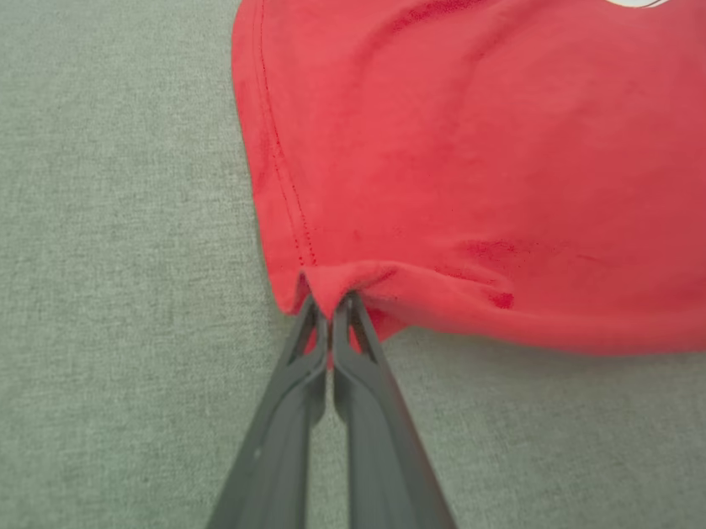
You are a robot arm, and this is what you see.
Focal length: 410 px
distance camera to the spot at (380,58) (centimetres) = 25.5
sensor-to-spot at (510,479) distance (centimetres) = 13.9
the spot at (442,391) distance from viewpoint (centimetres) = 14.8
